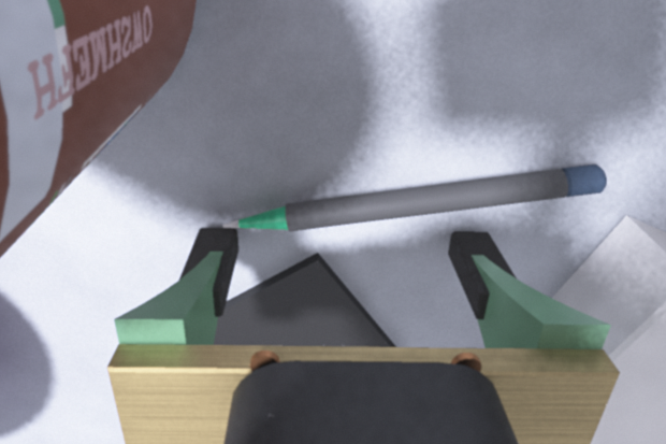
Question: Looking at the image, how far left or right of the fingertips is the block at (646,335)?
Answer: Right by 73 mm.

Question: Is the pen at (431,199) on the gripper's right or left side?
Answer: Right.

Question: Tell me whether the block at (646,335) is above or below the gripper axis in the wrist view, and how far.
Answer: Down by 11 mm.

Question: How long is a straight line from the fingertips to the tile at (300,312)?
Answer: 29 mm.

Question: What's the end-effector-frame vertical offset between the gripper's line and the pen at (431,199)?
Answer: Up by 16 mm.

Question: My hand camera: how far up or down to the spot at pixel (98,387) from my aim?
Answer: Down by 65 mm.

